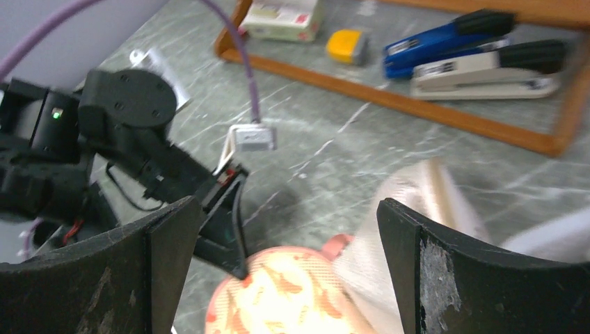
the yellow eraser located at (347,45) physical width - 2 inches
